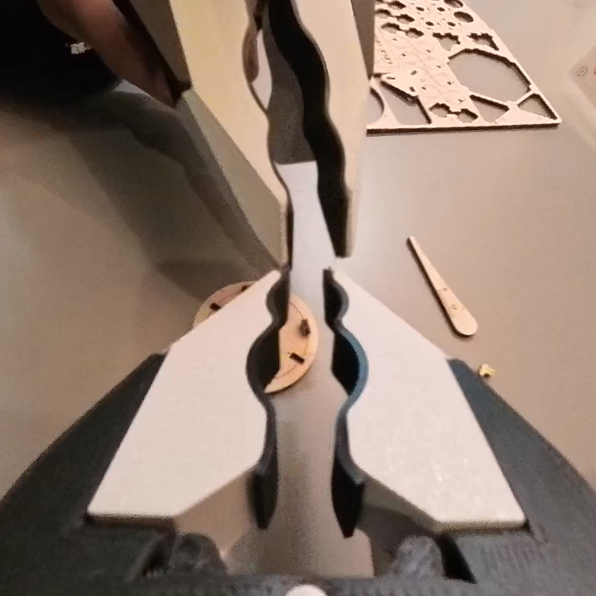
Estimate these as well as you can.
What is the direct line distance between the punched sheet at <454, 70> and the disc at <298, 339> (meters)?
Approximately 0.257 meters.
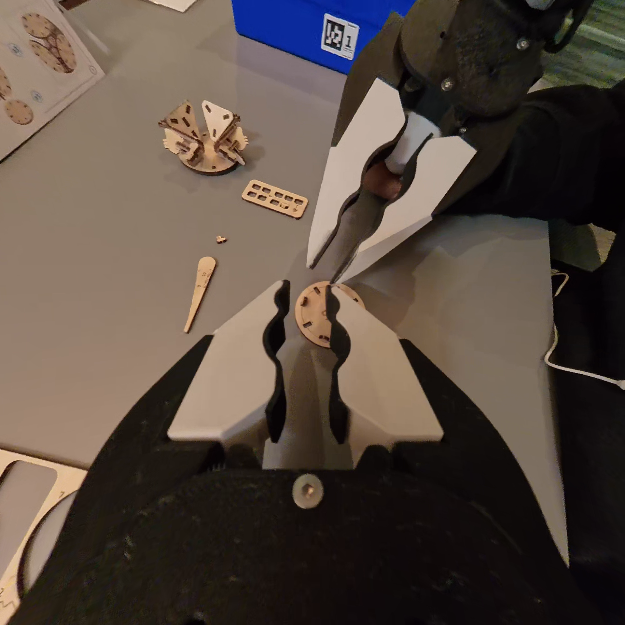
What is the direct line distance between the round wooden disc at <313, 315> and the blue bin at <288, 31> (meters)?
Approximately 0.358 meters.
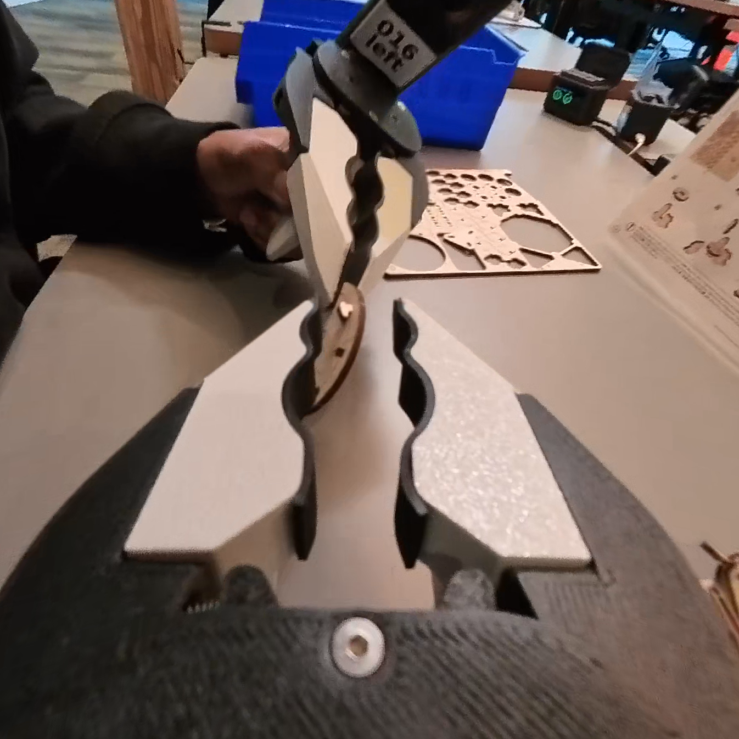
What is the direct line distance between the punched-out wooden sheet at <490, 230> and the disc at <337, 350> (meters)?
Approximately 0.280 meters.
